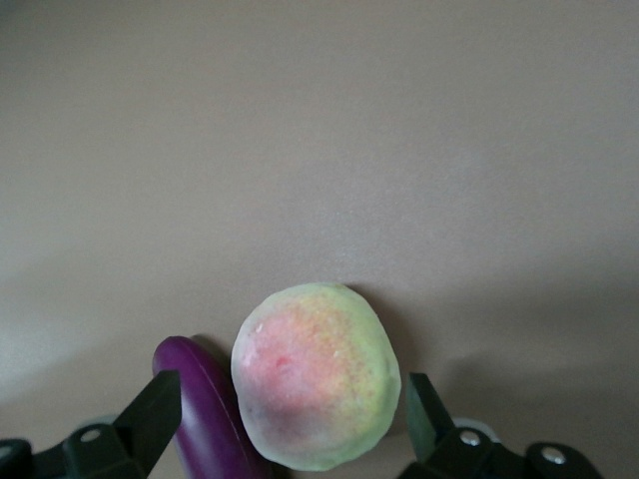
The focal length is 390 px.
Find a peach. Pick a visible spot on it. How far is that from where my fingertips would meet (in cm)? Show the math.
Where the fingertips would meet: pixel (296, 381), depth: about 16.4 cm
Peach: pixel (316, 369), depth: about 14.5 cm
Ahead = object depth - fingertip depth = 14.5 - 16.4 = -1.9 cm
Right of the fingertips: about 0.9 cm
Down from the fingertips: about -1.1 cm
Distance = sqrt(ahead^2 + right^2 + down^2) = sqrt((-1.9)^2 + 0.9^2 + (-1.1)^2) = 2.4 cm
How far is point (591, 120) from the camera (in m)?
0.17
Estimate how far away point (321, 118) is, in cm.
21.8
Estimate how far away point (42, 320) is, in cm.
28.4
